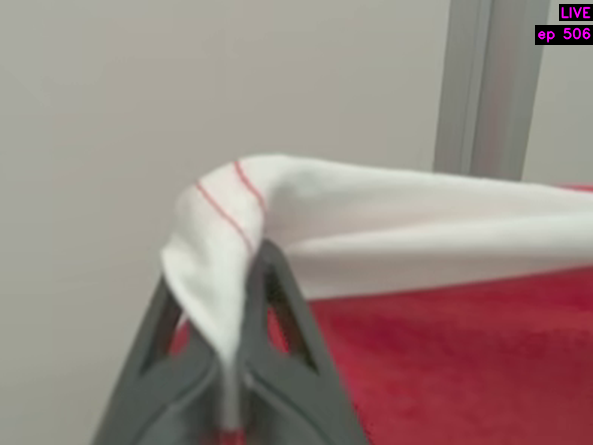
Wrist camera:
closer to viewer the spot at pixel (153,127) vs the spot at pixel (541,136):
spot at pixel (153,127)
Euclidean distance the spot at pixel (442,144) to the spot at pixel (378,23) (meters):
0.082
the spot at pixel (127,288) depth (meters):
0.362
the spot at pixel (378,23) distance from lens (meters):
0.361
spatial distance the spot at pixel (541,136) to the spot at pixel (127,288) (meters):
0.251
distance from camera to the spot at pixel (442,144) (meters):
0.407
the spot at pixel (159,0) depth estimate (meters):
0.312
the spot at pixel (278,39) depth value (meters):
0.342
